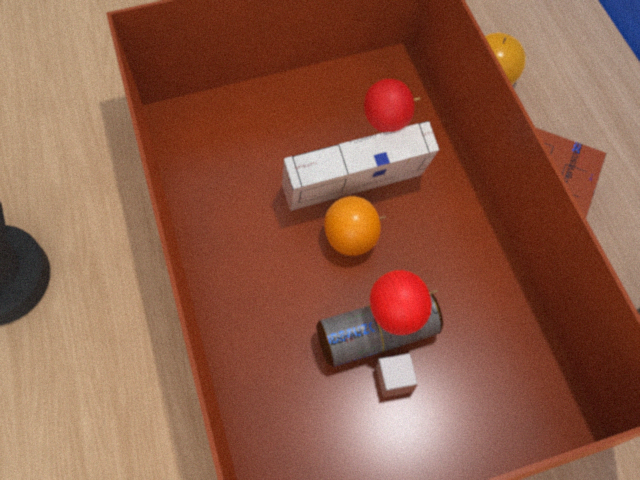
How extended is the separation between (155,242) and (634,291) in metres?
0.58

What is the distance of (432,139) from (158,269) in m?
0.36

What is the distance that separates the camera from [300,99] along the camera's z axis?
925mm

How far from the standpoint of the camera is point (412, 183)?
2.847ft

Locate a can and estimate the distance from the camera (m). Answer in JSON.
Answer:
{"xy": [367, 334], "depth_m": 0.725}

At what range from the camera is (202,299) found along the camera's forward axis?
0.79m

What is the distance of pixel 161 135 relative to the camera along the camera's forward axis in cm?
89.5

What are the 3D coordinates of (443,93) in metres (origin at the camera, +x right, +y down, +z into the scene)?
(0.167, -0.198, 0.911)

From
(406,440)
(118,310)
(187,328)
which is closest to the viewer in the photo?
(187,328)

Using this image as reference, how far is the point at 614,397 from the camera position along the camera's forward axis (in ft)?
2.26

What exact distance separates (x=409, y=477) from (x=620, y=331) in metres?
0.26

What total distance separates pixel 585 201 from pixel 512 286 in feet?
0.44

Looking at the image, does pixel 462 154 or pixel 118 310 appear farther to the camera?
pixel 462 154

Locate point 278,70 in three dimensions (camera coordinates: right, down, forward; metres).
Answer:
(-0.058, -0.236, 0.940)

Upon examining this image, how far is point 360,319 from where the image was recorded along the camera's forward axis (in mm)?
731

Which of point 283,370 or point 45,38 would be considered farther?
point 45,38

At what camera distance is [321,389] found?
0.75m

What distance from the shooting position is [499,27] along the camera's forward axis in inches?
39.01
